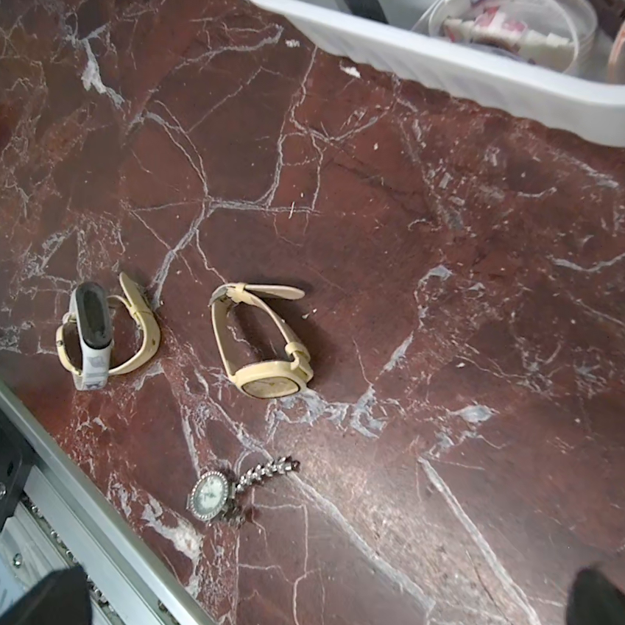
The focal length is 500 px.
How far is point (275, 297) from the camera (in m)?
0.286
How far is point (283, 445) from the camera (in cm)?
27.4
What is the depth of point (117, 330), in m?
0.353
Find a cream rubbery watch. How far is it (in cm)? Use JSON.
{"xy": [88, 311], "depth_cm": 31.7}
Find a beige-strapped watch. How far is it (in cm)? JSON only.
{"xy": [274, 378], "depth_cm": 25.0}
